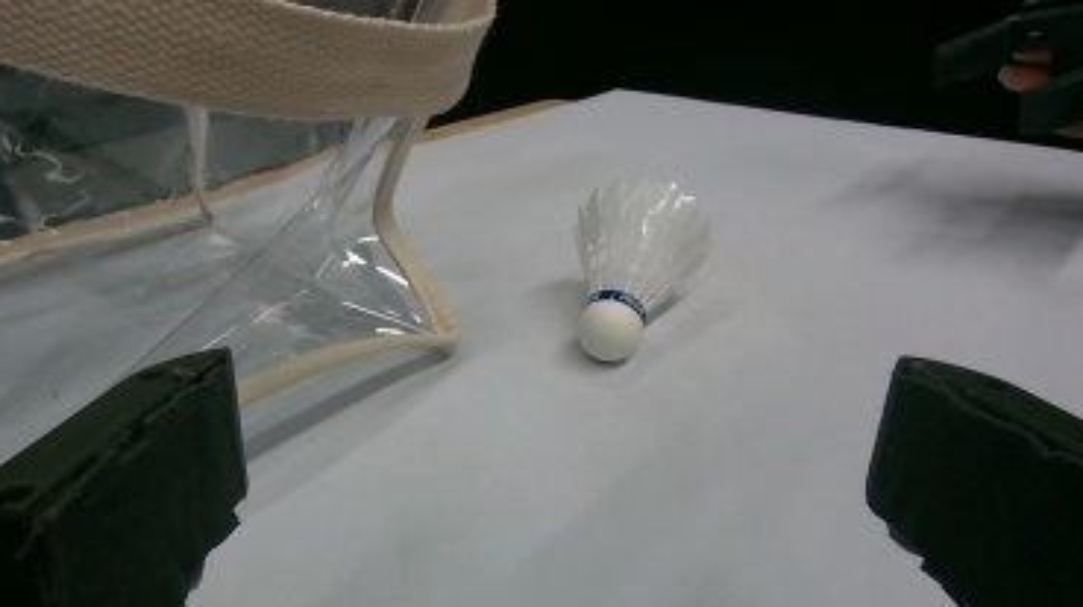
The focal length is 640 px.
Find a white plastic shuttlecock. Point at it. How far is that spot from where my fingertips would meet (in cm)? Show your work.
Where the fingertips would meet: at (553, 388), depth ≈ 11.2 cm
White plastic shuttlecock: at (644, 230), depth ≈ 27.1 cm
Forward = object depth - fingertip depth = 27.1 - 11.2 = 15.9 cm
Right of the fingertips ≈ 5.4 cm
Down from the fingertips ≈ -5.8 cm
Distance = sqrt(forward^2 + right^2 + down^2) = sqrt(15.9^2 + 5.4^2 + (-5.8)^2) = 17.8 cm
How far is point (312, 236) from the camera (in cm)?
37.3
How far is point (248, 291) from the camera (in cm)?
31.6
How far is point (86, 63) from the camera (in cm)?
11.8
